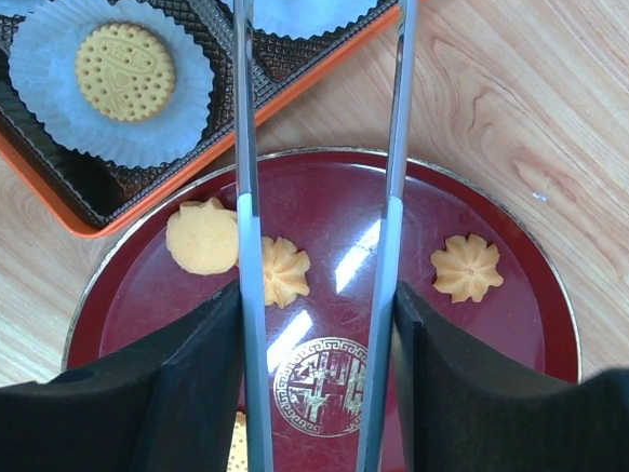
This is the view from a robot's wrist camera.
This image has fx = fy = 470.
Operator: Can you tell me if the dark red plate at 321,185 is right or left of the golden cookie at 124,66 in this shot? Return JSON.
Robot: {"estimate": "right"}
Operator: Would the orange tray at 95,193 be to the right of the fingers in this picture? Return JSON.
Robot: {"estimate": false}
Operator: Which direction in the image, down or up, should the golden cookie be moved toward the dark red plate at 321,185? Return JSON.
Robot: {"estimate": "down"}
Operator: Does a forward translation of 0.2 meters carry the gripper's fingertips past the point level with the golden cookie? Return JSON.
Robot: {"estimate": true}
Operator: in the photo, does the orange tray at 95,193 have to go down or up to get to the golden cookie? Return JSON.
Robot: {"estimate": "up"}
